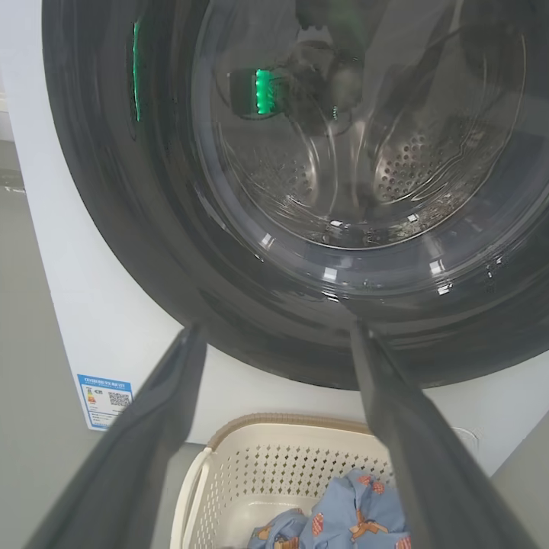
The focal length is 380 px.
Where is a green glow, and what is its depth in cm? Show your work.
Pixel: (263, 77)
Opposite edges: (264, 70), (264, 113)
Span in the image = 113 - 70 = 43 px
Physical span ≈ 3.2 cm
Depth = focal length · physical span / span in the image = 380 · 3.2 / 43 = 28.3 cm
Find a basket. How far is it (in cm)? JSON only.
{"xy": [270, 462], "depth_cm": 46.1}
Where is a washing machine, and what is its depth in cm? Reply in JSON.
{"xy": [432, 168], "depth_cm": 32.8}
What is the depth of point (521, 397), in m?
0.428
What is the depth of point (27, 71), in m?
0.267
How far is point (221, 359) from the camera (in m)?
0.417
